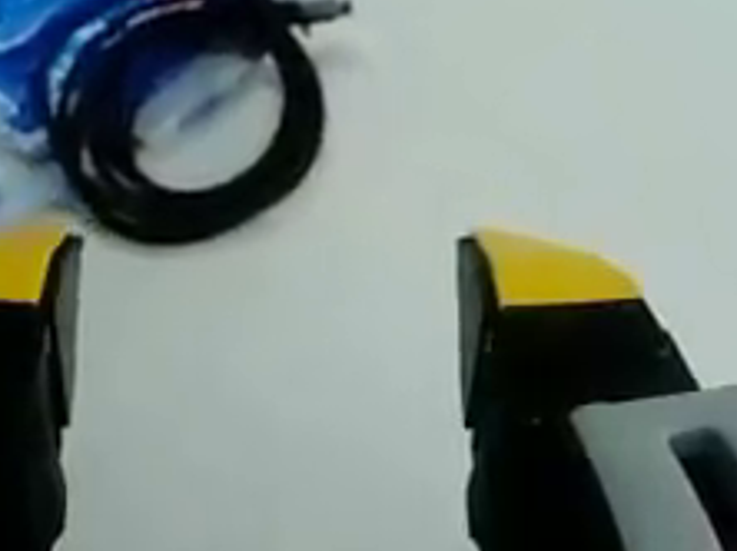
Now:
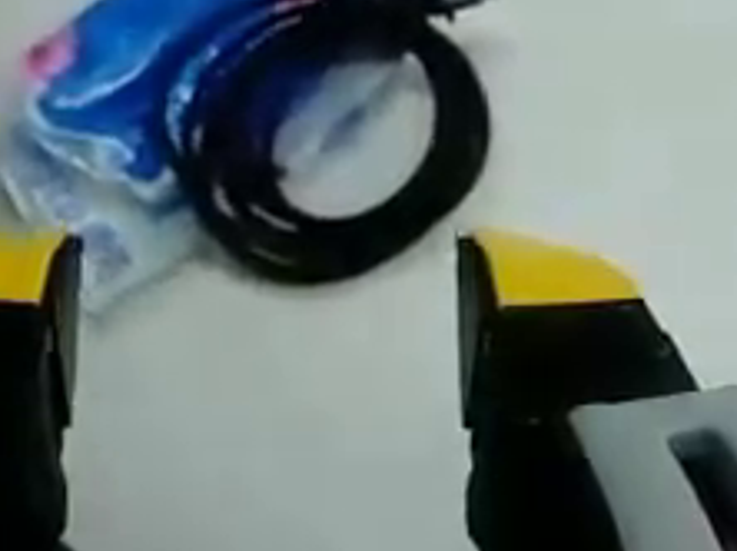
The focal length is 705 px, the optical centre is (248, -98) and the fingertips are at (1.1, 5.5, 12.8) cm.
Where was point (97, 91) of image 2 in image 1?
out of view
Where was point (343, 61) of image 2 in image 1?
[210, 51]
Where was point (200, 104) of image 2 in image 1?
[80, 73]
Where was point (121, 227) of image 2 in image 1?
out of view
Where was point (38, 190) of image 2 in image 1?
out of view
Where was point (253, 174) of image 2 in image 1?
[117, 141]
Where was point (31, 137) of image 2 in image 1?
out of view
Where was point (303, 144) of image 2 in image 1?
[163, 120]
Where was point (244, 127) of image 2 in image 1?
[115, 99]
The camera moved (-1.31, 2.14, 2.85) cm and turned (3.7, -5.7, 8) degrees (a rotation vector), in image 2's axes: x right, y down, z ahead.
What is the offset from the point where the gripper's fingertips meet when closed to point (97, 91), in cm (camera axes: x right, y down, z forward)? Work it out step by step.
Same point in image 1: out of view, so can't triangulate
Depth by eye ≈ 26.2 cm
Right of the camera ≈ -5.8 cm
Down from the camera ≈ 7.3 cm
From the fingertips = (right, down, depth) - fingertips = (-5.8, 7.3, 26.2) - (1.1, 5.5, 12.8) = (-6.9, 1.8, 13.4) cm
If I closed now, would that point be between the fingertips? no
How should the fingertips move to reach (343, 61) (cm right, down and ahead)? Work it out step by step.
Same point in image 1: (210, 51)
Lens distortion: too large to triangulate
Depth by eye ≈ 25.5 cm
Right of the camera ≈ 3.5 cm
Down from the camera ≈ 5.9 cm
From the fingertips = (right, down, depth) - fingertips = (3.5, 5.9, 25.5) - (1.1, 5.5, 12.8) = (2.4, 0.4, 12.7) cm
If I closed now, would that point be between the fingertips? no
